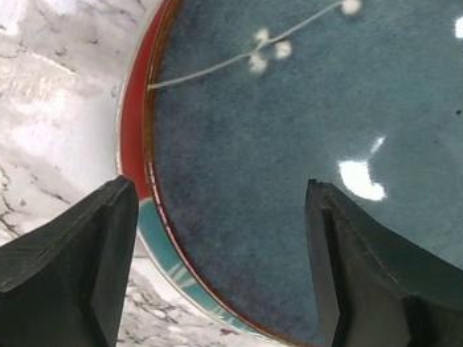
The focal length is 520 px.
How far is the red-and-teal plate at (135, 164) displaced sideways from the gripper fingers?
It comes to 3.3cm left.
What's the along-axis gap between the gripper tips and the red-and-teal plate at (135, 164)?
3.1cm in the pointing direction.
